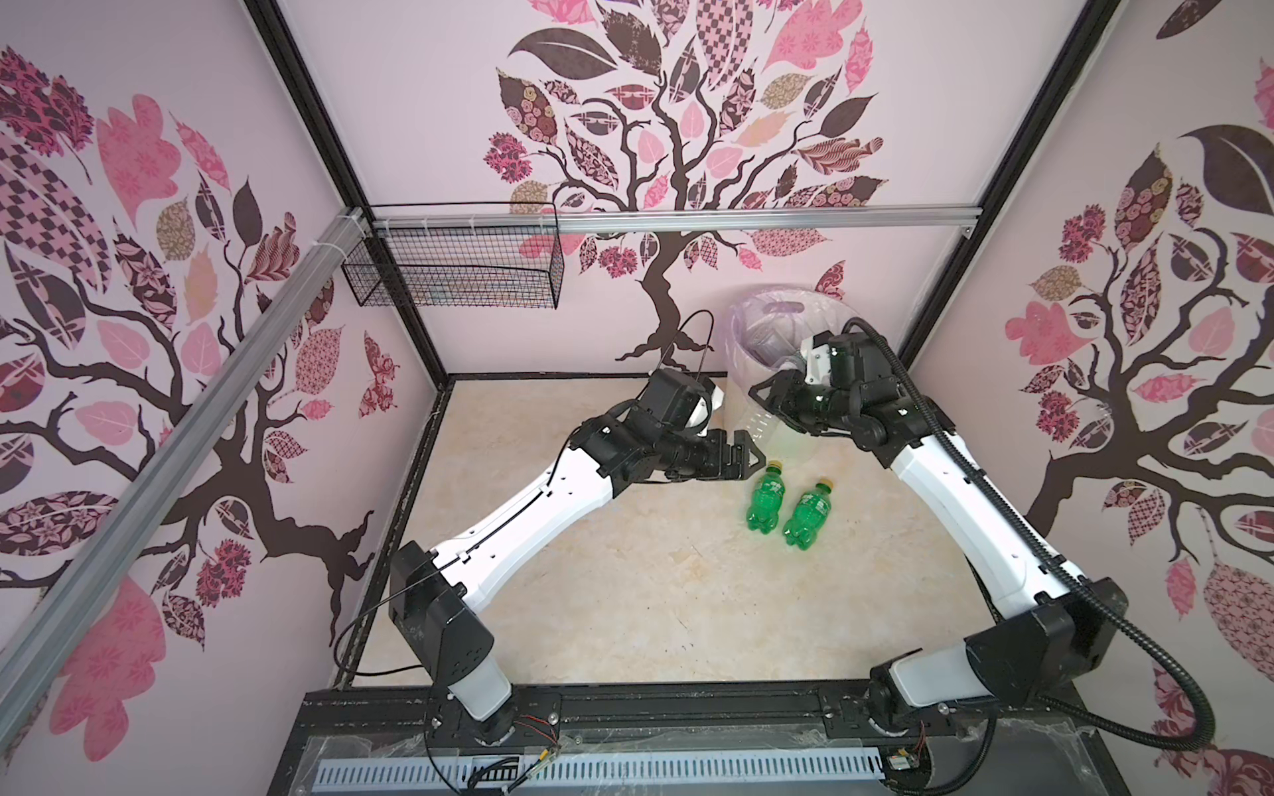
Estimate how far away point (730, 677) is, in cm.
79.4
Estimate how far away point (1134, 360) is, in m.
0.672
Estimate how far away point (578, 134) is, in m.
0.841
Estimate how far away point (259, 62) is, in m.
0.699
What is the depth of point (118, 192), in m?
0.512
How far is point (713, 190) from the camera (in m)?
0.922
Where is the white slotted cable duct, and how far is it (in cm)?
(642, 769), 71.1 cm
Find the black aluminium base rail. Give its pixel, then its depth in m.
(1063, 724), 0.741 m
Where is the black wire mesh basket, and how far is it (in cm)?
(496, 247), 95.0 cm
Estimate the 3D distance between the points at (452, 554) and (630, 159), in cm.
75.2
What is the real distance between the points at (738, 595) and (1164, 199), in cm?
83.4
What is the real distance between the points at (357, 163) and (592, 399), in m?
0.647
